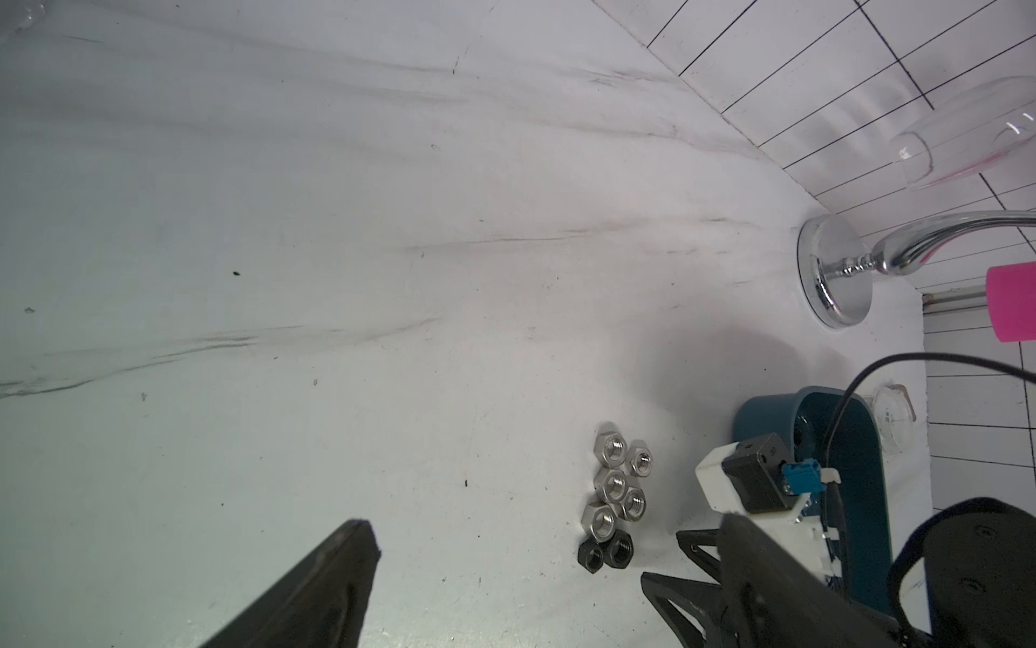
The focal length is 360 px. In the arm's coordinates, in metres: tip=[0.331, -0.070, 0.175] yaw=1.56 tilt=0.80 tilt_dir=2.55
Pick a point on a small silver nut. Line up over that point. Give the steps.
Small silver nut: pixel (609, 446)
Spot straight below the gripper: (407, 450)
Gap right in the image ≈ 0.161 m
Gap up in the image ≈ -0.007 m
Image right, in the arm's axes = (cos(yaw), sin(yaw)) = (cos(1.56), sin(1.56)) = (0.011, 1.000)
Image up, in the arm's axes = (-sin(yaw), cos(yaw)) = (-1.000, 0.011)
Move = gap right * image right + gap up * image up = 0.161 * (0.011, 1.000) + (-0.007) * (-1.000, 0.011) = (0.009, 0.161) m
New position = tip + move = (0.331, -0.070) + (0.009, 0.161) = (0.340, 0.091) m
Distance to move = sqrt(0.009^2 + 0.161^2) = 0.161 m
Lined up before moving (within 0.02 m)? 0.161 >= 0.02, so no
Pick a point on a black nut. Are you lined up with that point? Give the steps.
Black nut: pixel (591, 554)
Spot straight below the gripper: (407, 450)
Gap right in the image ≈ 0.140 m
Gap up in the image ≈ -0.080 m
Image right, in the arm's axes = (cos(yaw), sin(yaw)) = (cos(1.56), sin(1.56)) = (0.011, 1.000)
Image up, in the arm's axes = (-sin(yaw), cos(yaw)) = (-1.000, 0.011)
Move = gap right * image right + gap up * image up = 0.140 * (0.011, 1.000) + (-0.080) * (-1.000, 0.011) = (0.082, 0.139) m
New position = tip + move = (0.331, -0.070) + (0.082, 0.139) = (0.413, 0.069) m
Distance to move = sqrt(0.082^2 + 0.139^2) = 0.161 m
Lined up (within 0.02 m)? 0.161 >= 0.02, so no
